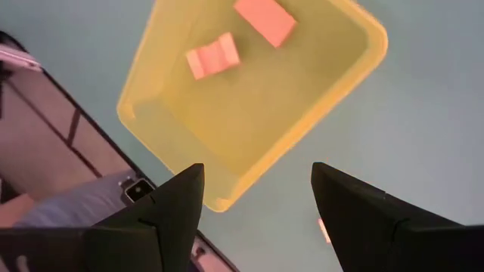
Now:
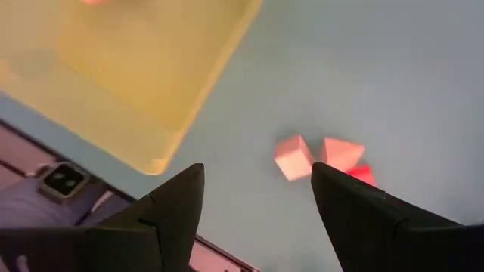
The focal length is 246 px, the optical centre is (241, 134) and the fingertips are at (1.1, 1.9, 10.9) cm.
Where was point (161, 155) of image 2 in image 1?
[225, 195]
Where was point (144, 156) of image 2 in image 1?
[212, 194]
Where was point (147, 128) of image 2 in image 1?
[217, 169]
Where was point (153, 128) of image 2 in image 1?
[221, 171]
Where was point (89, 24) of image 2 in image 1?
[194, 87]
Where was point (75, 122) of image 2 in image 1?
[168, 157]
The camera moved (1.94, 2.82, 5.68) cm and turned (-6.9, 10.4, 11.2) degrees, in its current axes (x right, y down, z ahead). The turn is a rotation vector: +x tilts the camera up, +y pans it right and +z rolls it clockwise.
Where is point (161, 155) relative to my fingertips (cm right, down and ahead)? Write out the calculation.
In image 1: (225, 195)
Lens distortion: small
With the camera's turn undone = (225, 195) rotated by (6.9, -10.4, -11.2) degrees = (190, 172)
Shift in x = 190 - 161 = 29 px
Pixels from centre = 190 - 241 = -51 px
Depth = (focal length * move right - pixels from centre * move ahead) / shift = (246 * 1.94 - (-51) * 5.68) / 29 = (477.24 - (-289.68)) / 29 = 766.92 / 29 = 26.4 cm
Right of the camera = (x - centre x) * depth / focal length = (161 - 241) * 26.4 / 246 = -8.6 cm
Down from the camera = (y - centre y) * depth / focal length = (155 - 134) * 26.4 / 246 = 2.3 cm
Offset = (right, down, depth) - fingertips = (-8.6, 2.3, 26.4) - (1.1, 1.9, 10.9) = (-9.7, 0.4, 15.5) cm
If I closed now, would that point be between the fingertips? no
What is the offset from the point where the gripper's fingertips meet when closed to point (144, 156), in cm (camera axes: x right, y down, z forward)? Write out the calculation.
In image 1: (212, 194)
Lens distortion: small
With the camera's turn undone = (212, 194) rotated by (6.9, -10.4, -11.2) degrees = (176, 174)
Shift in x = 176 - 144 = 32 px
Pixels from centre = 176 - 241 = -65 px
Depth = (focal length * move right - pixels from centre * move ahead) / shift = (246 * 1.94 - (-65) * 5.68) / 32 = (477.24 - (-369.2)) / 32 = 846.44 / 32 = 26.5 cm
Right of the camera = (x - centre x) * depth / focal length = (144 - 241) * 26.5 / 246 = -10.4 cm
Down from the camera = (y - centre y) * depth / focal length = (156 - 134) * 26.5 / 246 = 2.4 cm
Offset = (right, down, depth) - fingertips = (-10.4, 2.4, 26.5) - (1.1, 1.9, 10.9) = (-11.5, 0.5, 15.6) cm
If I closed now, would that point be between the fingertips? no
